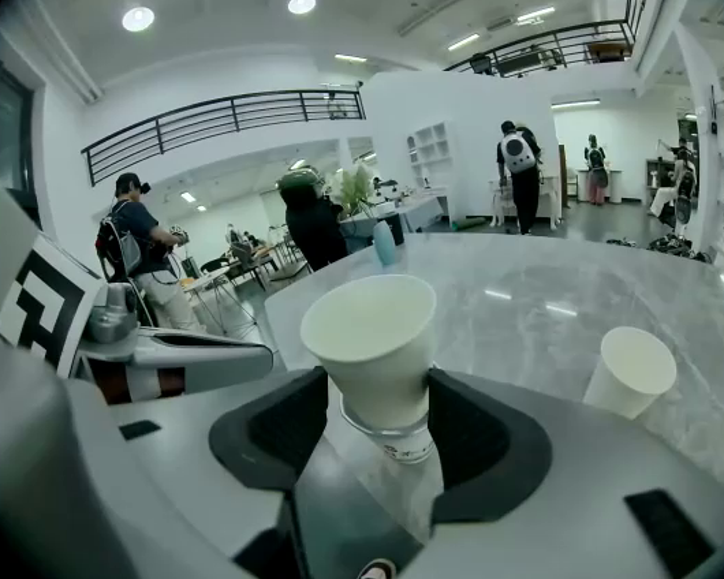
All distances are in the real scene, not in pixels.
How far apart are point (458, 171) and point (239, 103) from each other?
4407mm

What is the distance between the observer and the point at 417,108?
2995 mm

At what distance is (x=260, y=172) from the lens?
4.208m

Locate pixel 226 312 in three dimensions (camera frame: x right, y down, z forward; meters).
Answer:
(-2.066, 0.368, 2.873)

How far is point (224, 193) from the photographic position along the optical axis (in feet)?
13.178

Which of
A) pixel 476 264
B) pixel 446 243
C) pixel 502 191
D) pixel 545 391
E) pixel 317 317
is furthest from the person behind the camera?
pixel 502 191

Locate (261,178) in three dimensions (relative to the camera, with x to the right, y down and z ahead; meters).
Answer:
(-2.439, -2.599, 4.280)

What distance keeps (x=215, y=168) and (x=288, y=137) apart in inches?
62.65

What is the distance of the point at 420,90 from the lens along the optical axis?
277.4 centimetres

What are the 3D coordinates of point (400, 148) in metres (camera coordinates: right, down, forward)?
(0.781, -2.945, 3.677)

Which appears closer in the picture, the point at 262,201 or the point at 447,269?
the point at 447,269

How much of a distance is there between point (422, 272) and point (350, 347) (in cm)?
43.6

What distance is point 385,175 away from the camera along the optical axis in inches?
167.58

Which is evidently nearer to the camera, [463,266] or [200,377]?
[200,377]

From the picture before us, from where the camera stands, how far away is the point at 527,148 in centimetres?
149.9

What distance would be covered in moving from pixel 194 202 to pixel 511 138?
589.8cm

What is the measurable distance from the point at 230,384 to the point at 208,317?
3.613 metres

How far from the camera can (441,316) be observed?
1.057 ft

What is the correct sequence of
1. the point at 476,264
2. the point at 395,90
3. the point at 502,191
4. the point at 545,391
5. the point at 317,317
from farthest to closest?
the point at 395,90 → the point at 502,191 → the point at 476,264 → the point at 545,391 → the point at 317,317

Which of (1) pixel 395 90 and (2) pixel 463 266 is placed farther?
(1) pixel 395 90

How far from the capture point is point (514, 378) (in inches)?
7.38

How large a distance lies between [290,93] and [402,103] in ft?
7.953

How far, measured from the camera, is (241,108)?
2.853 meters
